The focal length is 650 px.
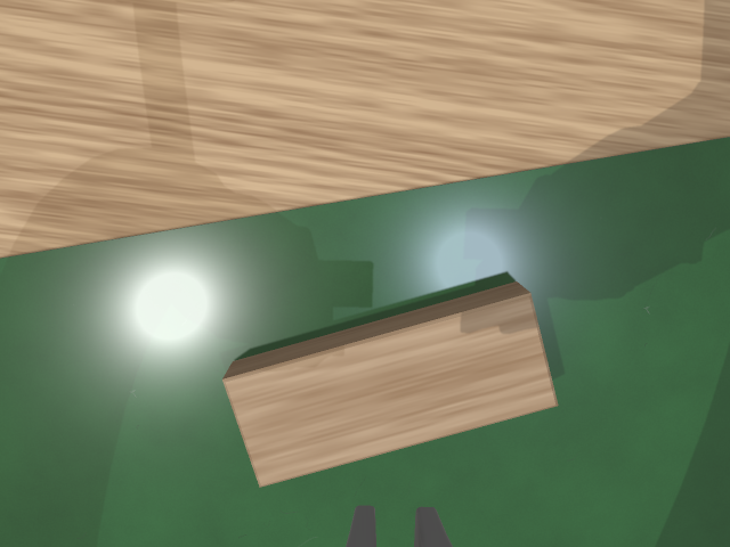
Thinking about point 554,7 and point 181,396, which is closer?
point 554,7

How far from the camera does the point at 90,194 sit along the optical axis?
0.28 m

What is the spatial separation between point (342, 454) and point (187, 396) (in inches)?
3.06

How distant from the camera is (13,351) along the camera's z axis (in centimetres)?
29.1

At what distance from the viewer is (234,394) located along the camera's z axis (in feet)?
0.88

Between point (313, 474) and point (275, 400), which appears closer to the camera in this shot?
point (275, 400)

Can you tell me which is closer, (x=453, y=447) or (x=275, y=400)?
(x=275, y=400)

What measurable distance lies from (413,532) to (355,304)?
0.12m

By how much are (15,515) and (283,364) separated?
15.8 cm

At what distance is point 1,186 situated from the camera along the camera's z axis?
28.0 centimetres

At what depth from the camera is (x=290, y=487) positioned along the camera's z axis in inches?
12.04

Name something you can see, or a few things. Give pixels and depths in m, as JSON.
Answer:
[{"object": "block", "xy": [391, 383], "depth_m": 0.270}]

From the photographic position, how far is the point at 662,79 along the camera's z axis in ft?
0.91

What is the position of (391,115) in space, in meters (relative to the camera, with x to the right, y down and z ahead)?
(0.011, -0.068, 0.277)

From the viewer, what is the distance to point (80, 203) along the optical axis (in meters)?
0.28

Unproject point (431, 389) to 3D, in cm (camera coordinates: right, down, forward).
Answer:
(2.8, 4.8, 27.0)

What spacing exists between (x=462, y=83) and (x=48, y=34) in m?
0.17

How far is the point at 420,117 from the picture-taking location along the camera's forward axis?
0.28 meters
